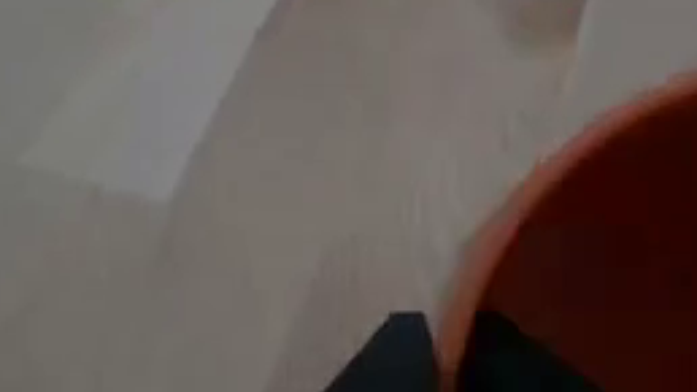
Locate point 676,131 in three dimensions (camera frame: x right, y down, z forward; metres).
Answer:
(0.042, -0.008, 0.111)

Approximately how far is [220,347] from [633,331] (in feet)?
0.340

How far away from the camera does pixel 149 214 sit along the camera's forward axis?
0.728 ft

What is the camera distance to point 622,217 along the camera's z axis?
4.72 inches

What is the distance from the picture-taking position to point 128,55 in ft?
0.814

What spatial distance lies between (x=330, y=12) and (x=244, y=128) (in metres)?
0.046

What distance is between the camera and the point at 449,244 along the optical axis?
215mm

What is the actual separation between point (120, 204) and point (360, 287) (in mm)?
66

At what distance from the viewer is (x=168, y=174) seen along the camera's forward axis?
0.228 metres

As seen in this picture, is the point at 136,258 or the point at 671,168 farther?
the point at 136,258

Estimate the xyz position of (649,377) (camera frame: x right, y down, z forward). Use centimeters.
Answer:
(4.7, 2.8, 13.5)

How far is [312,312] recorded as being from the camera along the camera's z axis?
0.207 meters

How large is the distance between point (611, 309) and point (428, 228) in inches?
3.60

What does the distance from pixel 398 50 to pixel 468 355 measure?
0.166 m

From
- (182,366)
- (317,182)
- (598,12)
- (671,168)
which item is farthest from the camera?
(598,12)

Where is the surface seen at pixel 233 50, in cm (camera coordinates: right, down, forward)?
(-3.2, -4.1, 24.8)

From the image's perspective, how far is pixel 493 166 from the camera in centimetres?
22.6

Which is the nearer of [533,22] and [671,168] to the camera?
[671,168]

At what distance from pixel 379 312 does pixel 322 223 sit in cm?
2.8

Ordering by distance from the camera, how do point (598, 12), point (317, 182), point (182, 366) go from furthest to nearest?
point (598, 12) → point (317, 182) → point (182, 366)

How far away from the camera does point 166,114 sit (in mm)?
237

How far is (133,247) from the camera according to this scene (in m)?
0.217

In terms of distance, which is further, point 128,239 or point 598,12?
point 598,12
